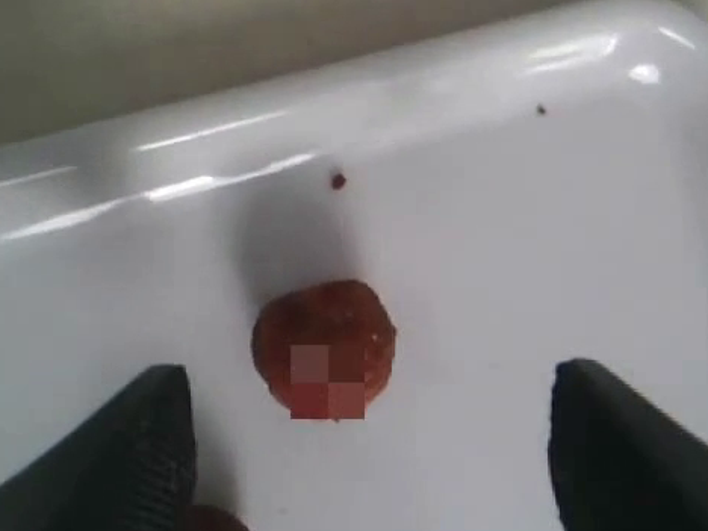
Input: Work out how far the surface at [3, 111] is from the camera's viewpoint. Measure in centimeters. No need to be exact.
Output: About 14 cm.
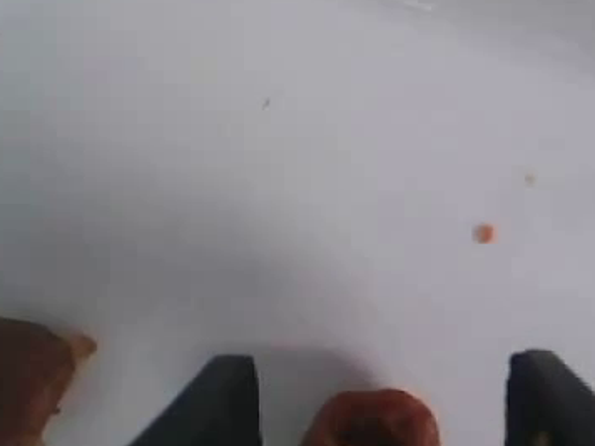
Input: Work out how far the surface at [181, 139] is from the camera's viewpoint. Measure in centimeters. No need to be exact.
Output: About 16 cm.
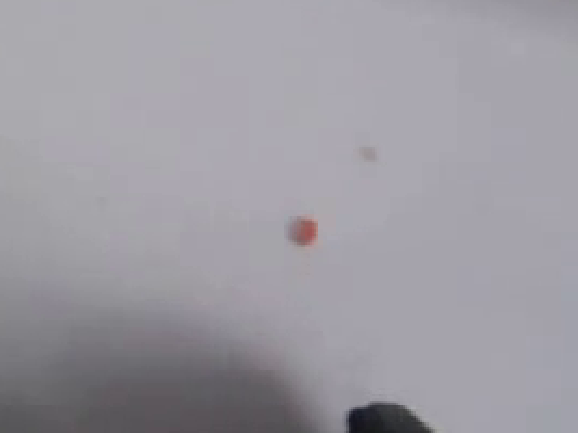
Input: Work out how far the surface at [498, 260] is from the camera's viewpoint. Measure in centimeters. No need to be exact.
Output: About 14 cm.
